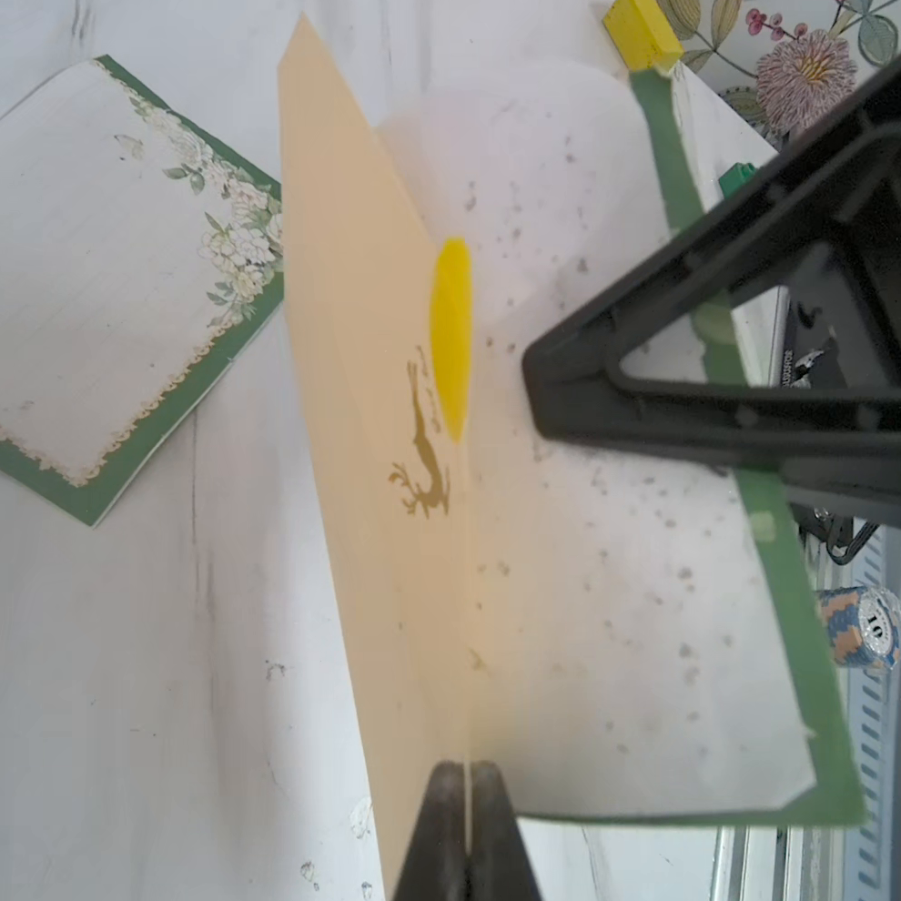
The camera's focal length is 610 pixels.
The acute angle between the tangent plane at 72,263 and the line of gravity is 89°.
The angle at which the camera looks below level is 57°.
